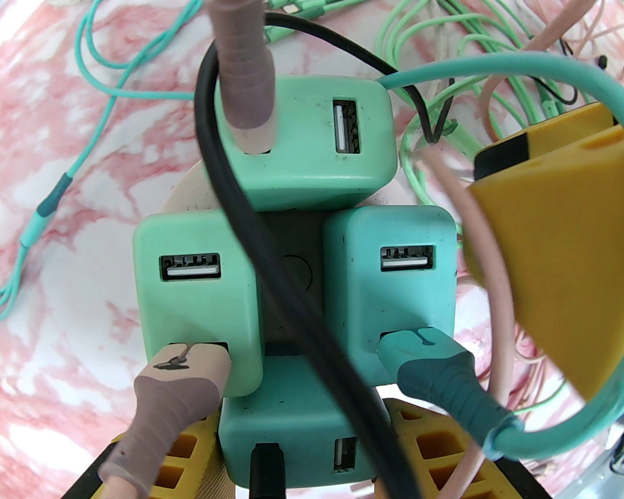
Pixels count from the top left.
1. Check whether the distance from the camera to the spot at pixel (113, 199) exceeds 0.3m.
no
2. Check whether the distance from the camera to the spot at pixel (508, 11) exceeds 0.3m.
no
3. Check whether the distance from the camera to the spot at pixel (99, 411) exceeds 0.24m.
no
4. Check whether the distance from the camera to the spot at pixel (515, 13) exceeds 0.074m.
yes
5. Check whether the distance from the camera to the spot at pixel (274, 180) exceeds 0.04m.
yes
